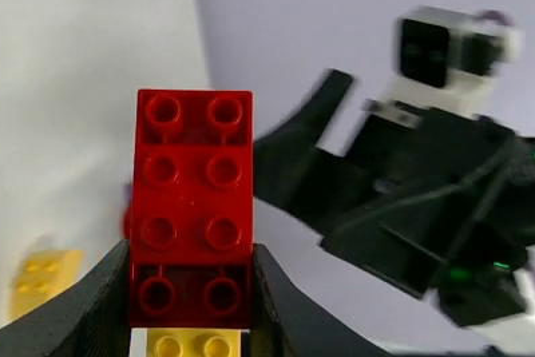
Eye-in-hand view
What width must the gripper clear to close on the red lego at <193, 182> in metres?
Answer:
0.031 m
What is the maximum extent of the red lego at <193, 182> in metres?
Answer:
0.061 m
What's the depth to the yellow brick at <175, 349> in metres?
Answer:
0.143 m
